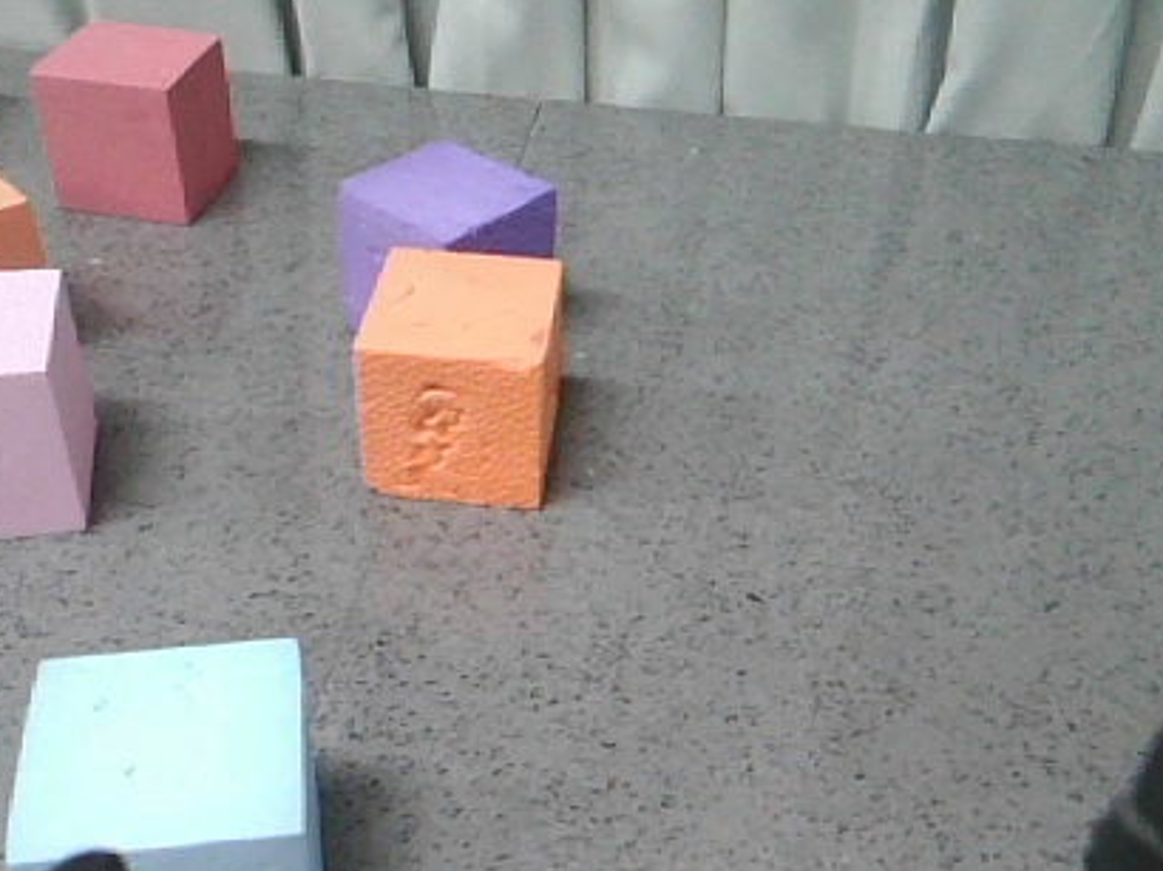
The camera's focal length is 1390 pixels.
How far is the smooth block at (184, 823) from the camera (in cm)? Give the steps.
Actual span ≈ 6.2 cm
Edge pixels: (7, 839), (315, 812)
Apparent span = sqrt((315 - 7)^2 + (839 - 812)^2) = 309 px
Distance from the camera = focal length * actual span / apparent span = 1390 * 6.2 / 309 = 27.9 cm
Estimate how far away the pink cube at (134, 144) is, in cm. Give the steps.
Actual span ≈ 7.9 cm
Edge pixels: (134, 26), (134, 217)
Apparent span = 217 - 26 = 191 px
Distance from the camera = focal length * actual span / apparent span = 1390 * 7.9 / 191 = 57.5 cm
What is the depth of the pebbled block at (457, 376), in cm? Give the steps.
Actual span ≈ 8.3 cm
Edge pixels: (448, 498), (467, 252)
Apparent span = sqrt((467 - 448)^2 + (498 - 252)^2) = 247 px
Distance from the camera = focal length * actual span / apparent span = 1390 * 8.3 / 247 = 46.7 cm
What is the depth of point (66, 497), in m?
0.44
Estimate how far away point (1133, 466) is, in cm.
49.7
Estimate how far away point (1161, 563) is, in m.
0.46
